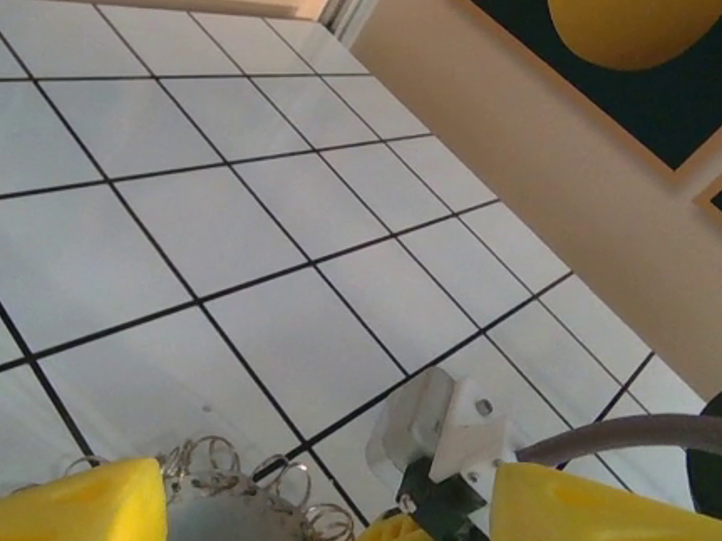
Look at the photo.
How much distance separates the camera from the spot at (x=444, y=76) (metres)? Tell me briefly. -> 0.772 m from the camera.
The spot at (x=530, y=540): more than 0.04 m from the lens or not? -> yes
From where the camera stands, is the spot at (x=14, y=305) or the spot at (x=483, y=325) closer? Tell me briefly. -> the spot at (x=14, y=305)
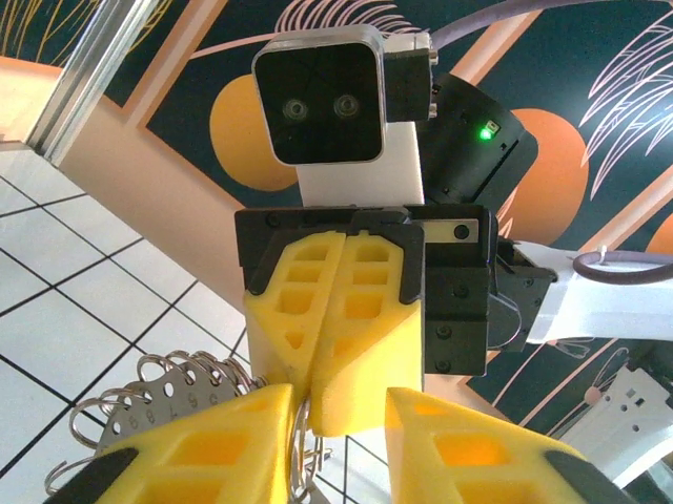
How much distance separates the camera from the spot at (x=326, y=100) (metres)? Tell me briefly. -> 0.140 m from the camera.
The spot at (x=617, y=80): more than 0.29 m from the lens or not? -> yes
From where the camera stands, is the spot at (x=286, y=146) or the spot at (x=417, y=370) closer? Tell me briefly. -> the spot at (x=417, y=370)
